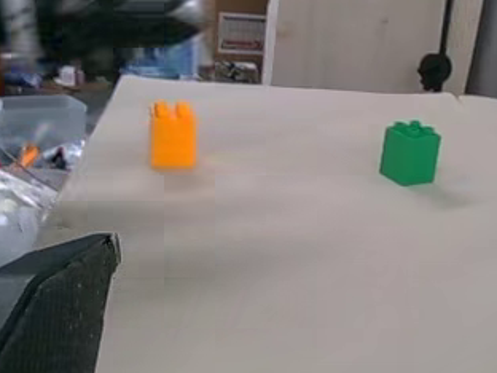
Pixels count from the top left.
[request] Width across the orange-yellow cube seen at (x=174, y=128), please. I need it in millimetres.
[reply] The orange-yellow cube seen at (x=174, y=128): about 31 mm.
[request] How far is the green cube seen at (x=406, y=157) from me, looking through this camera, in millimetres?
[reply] The green cube seen at (x=406, y=157) sits about 482 mm away.
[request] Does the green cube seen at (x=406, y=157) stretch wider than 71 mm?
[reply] no
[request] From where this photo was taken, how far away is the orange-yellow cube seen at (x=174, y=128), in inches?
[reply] It's roughly 18.3 in from the lens.
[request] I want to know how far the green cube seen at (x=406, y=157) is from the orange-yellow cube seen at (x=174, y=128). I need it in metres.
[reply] About 0.176 m.
